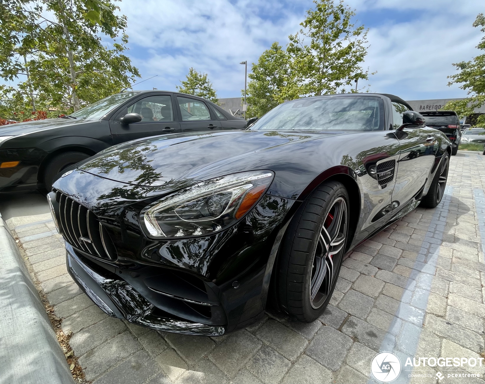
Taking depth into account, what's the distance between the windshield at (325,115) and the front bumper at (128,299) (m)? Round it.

2.3 m.

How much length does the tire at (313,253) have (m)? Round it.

0.8 m.

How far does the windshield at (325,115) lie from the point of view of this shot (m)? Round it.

2.9 m.

